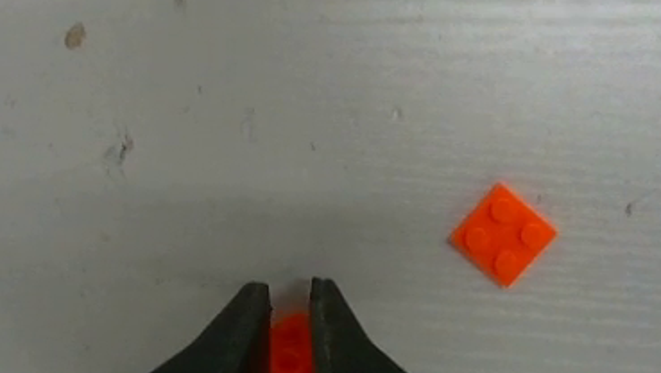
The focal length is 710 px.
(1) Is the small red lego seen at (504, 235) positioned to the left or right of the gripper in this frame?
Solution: right
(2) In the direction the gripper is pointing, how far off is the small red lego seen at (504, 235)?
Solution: about 0.8cm
